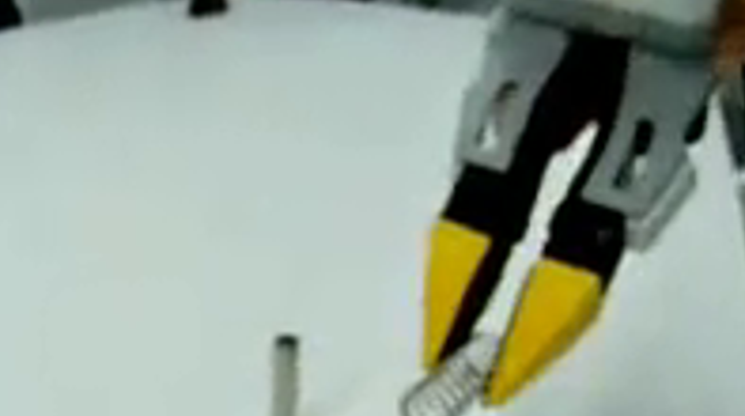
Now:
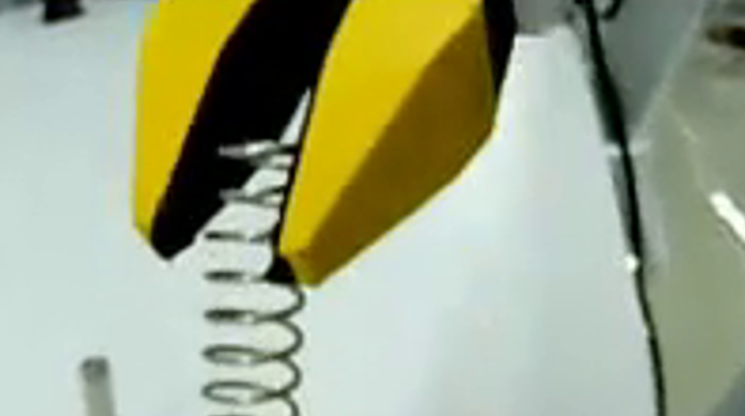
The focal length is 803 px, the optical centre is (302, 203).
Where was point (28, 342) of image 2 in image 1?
[201, 315]
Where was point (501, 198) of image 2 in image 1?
hidden
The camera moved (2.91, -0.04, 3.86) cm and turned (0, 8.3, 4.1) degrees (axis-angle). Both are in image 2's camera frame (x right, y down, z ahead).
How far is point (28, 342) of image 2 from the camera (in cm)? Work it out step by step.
In image 1: (201, 315)
Lens distortion: too large to triangulate
Depth by eye ≈ 40.8 cm
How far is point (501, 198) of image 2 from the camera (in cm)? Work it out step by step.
In image 1: hidden, so can't triangulate
Depth by eye ≈ 62.7 cm
